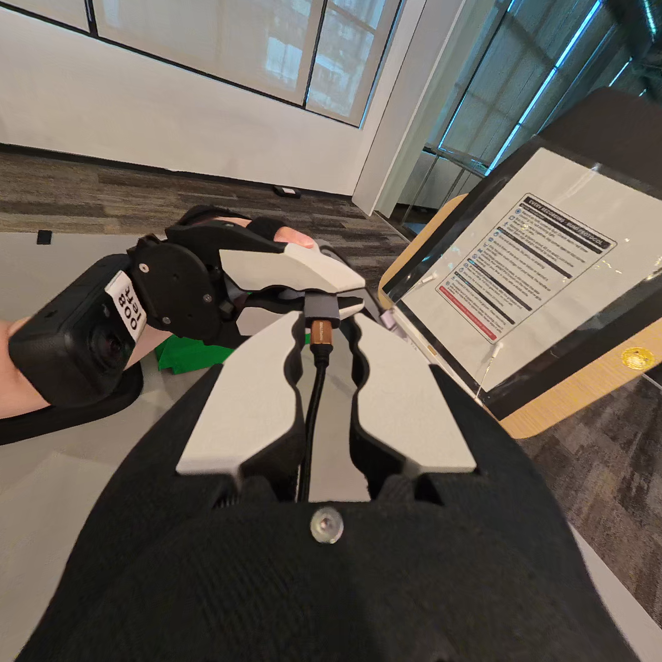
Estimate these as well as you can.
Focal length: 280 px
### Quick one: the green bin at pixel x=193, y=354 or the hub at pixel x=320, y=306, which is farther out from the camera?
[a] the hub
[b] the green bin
b

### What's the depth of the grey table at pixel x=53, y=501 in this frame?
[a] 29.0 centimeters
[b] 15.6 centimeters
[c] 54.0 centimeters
a

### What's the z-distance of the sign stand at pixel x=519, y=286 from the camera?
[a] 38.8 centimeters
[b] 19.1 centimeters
a

